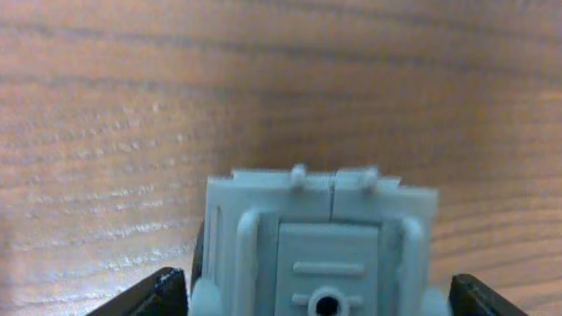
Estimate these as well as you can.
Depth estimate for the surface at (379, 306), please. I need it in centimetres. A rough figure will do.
Around 7 centimetres

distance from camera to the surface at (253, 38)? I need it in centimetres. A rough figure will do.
Around 14 centimetres

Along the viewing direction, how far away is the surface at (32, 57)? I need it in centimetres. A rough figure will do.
Around 14 centimetres

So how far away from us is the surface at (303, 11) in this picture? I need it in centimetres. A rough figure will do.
Around 14 centimetres

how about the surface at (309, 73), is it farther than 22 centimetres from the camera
No

